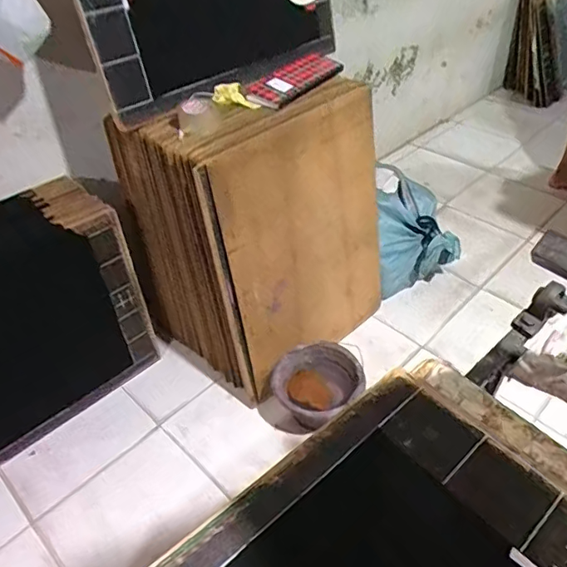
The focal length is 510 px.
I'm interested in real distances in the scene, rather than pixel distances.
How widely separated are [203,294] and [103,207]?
395mm

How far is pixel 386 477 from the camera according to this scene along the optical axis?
59.9 cm

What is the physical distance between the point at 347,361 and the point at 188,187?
0.70 metres

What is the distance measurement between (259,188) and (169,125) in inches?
10.62

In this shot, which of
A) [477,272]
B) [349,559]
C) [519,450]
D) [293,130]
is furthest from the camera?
[477,272]

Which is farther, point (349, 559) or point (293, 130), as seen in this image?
point (293, 130)

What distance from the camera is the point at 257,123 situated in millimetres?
1290

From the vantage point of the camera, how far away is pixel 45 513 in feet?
4.53

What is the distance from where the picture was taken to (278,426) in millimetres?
1561

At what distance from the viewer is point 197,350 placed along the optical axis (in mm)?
1740

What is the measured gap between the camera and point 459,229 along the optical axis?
7.141 feet

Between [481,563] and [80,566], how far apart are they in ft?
3.81

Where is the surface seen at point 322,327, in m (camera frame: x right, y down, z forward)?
(0.127, 0.140, 1.637)

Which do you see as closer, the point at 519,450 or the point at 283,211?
the point at 519,450

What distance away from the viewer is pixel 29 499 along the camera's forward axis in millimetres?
1407

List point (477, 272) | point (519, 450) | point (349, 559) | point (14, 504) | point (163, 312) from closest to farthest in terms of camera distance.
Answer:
point (349, 559) → point (519, 450) → point (14, 504) → point (163, 312) → point (477, 272)

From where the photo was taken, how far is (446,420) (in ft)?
2.18

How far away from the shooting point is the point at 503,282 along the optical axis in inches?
76.59

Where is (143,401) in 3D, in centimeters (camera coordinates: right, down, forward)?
(-44.2, 37.1, 160.9)

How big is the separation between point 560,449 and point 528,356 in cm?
16.1

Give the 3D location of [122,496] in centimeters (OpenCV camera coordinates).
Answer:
(-44.3, 58.7, 140.5)

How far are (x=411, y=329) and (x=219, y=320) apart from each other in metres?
0.72

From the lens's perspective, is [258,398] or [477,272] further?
[477,272]
